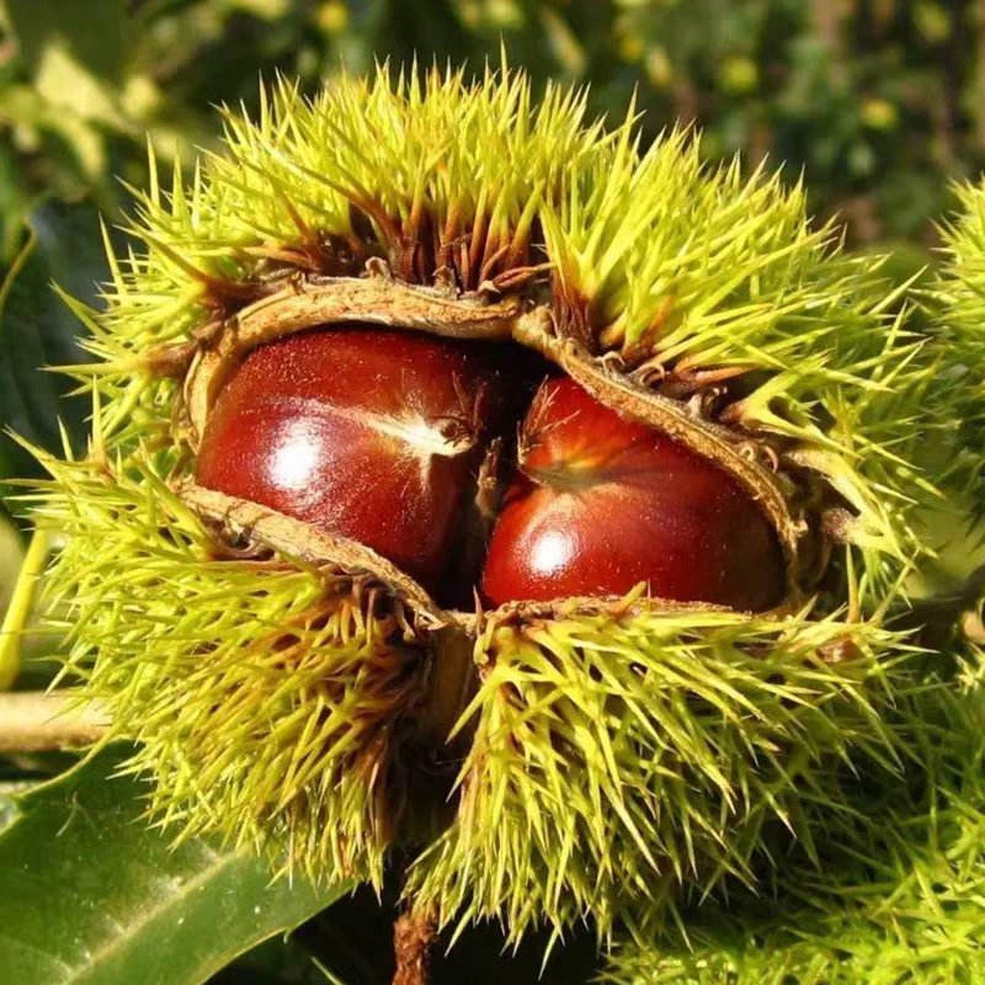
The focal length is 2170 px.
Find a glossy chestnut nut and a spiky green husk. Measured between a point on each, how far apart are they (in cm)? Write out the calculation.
Glossy chestnut nut: pixel (360, 436), depth ≈ 20.6 cm
Spiky green husk: pixel (557, 692), depth ≈ 19.5 cm
Gap in the image plane ≈ 3.0 cm
Depth gap = 20.6 - 19.5 = 1.1 cm
Straight-line distance = sqrt(gap in the image plane^2 + depth gap^2) = sqrt(3.0^2 + 1.1^2) = 3.2 cm
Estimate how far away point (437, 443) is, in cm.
20.4
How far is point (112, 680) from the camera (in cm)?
20.5
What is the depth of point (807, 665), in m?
0.206
